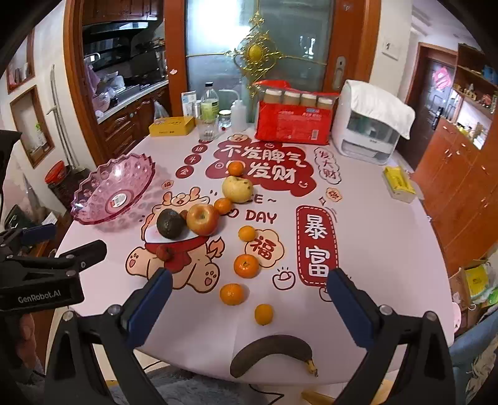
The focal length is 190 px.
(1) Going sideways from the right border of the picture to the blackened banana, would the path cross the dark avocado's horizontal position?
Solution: no
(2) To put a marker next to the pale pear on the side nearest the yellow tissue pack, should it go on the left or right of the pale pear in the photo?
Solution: right
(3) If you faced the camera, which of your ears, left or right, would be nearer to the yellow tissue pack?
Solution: left
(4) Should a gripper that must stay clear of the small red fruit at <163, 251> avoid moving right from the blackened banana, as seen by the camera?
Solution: no
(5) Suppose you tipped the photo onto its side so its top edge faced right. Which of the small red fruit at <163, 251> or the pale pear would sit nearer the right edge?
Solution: the pale pear
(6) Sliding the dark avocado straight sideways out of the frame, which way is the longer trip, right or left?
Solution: right
